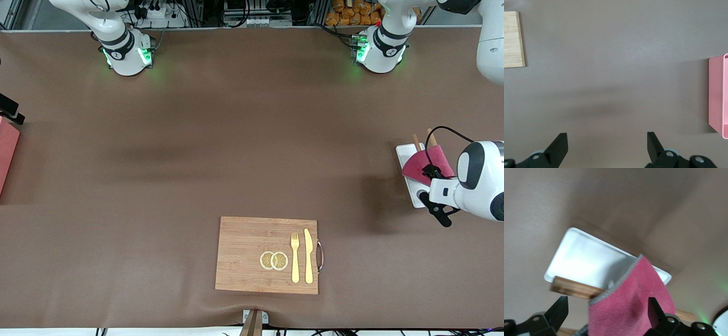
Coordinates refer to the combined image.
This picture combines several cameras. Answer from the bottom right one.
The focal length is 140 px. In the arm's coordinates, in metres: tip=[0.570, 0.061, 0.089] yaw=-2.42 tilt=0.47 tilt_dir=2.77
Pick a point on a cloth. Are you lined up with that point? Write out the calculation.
Cloth: pixel (633, 301)
Spot straight below the gripper: (608, 304)
Error right in the image: about 0.029 m
Error up in the image: about 0.008 m
Image right, in the arm's axes = (cos(yaw), sin(yaw)) = (cos(-2.42), sin(-2.42)) = (-0.751, -0.661)
Image up, in the arm's axes = (-sin(yaw), cos(yaw)) = (0.661, -0.751)
Move = error right * image right + error up * image up = 0.029 * (-0.751, -0.661) + 0.008 * (0.661, -0.751) = (-0.016, -0.025) m
Target = tip + move = (0.570, 0.061) + (-0.016, -0.025) = (0.554, 0.036) m
Length of the move = sqrt((-0.016)^2 + (-0.025)^2) = 0.030 m
Lined up (within 0.02 m)? 0.030 >= 0.02, so no
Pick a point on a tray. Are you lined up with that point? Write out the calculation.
Tray: pixel (585, 262)
Spot straight below the gripper: (608, 304)
Error right in the image: about -0.024 m
Error up in the image: about 0.006 m
Image right, in the arm's axes = (cos(yaw), sin(yaw)) = (cos(-2.42), sin(-2.42)) = (-0.751, -0.661)
Image up, in the arm's axes = (-sin(yaw), cos(yaw)) = (0.661, -0.751)
Move = error right * image right + error up * image up = -0.024 * (-0.751, -0.661) + 0.006 * (0.661, -0.751) = (0.022, 0.011) m
Target = tip + move = (0.570, 0.061) + (0.022, 0.011) = (0.592, 0.072) m
Length of the move = sqrt(0.022^2 + 0.011^2) = 0.025 m
Lined up (within 0.02 m)? 0.025 >= 0.02, so no
